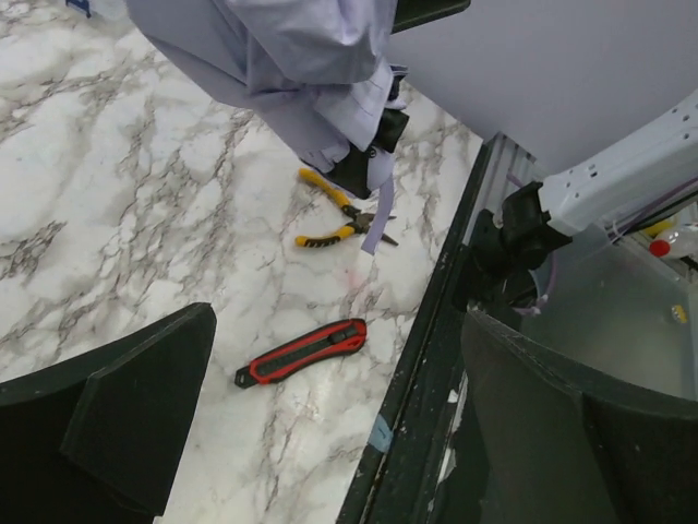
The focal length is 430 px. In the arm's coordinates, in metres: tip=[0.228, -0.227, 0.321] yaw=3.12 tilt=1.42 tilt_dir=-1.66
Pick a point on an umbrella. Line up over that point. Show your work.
Umbrella: at (289, 66)
Where the gripper would land: (211, 441)
Offset right in the image ≈ -0.034 m (as if seen from straight overhead; perspective puts the point's pixel right of the landing spot)
Offset up in the image ≈ 0.063 m
Image right, in the arm's axes = (cos(yaw), sin(yaw)) = (cos(3.12), sin(3.12)) = (-1.000, 0.022)
Image up, in the arm's axes = (-sin(yaw), cos(yaw)) = (-0.022, -1.000)
Move = offset right × image right + offset up × image up = -0.034 × (-1.000, 0.022) + 0.063 × (-0.022, -1.000) = (0.033, -0.064) m
New position = tip + move = (0.228, -0.227) + (0.033, -0.064) = (0.261, -0.291) m
Length of the move = √(0.033² + (-0.064)²) = 0.072 m
Lined up before the move (within 0.02 m)? 0.072 ≥ 0.02, so no
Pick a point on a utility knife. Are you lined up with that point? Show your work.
Utility knife: at (302, 352)
Where the gripper would land: (211, 441)
Offset right in the image ≈ 0.077 m
Offset up in the image ≈ 0.091 m
Image right, in the arm's axes = (cos(yaw), sin(yaw)) = (cos(3.12), sin(3.12)) = (-1.000, 0.022)
Image up, in the arm's axes = (-sin(yaw), cos(yaw)) = (-0.022, -1.000)
Move = offset right × image right + offset up × image up = 0.077 × (-1.000, 0.022) + 0.091 × (-0.022, -1.000) = (-0.079, -0.089) m
New position = tip + move = (0.228, -0.227) + (-0.079, -0.089) = (0.149, -0.316) m
Length of the move = √((-0.079)² + (-0.089)²) = 0.119 m
Lined up (within 0.02 m)? 0.119 ≥ 0.02, so no
